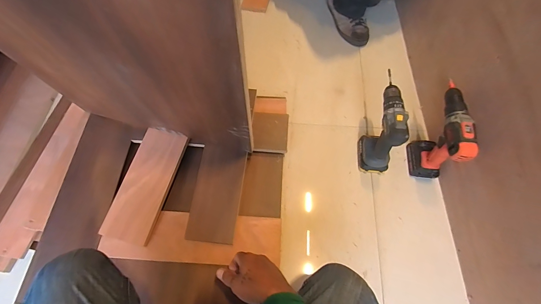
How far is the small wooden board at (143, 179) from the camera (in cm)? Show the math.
Edge pixels: (166, 131), (122, 241)
Physical size ≈ 32.2 cm
Apparent size = √((166 - 122)² + (241 - 131)²) = 118 px
Focal length ≈ 280 px
Depth = focal length × physical size / apparent size = 280 × 32.2 / 118 = 76.4 cm
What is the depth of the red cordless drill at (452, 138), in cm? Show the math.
Edge pixels: (462, 94), (409, 174)
Physical size ≈ 26.6 cm
Apparent size = √((462 - 409)² + (174 - 94)²) = 96 px
Depth = focal length × physical size / apparent size = 280 × 26.6 / 96 = 77.6 cm
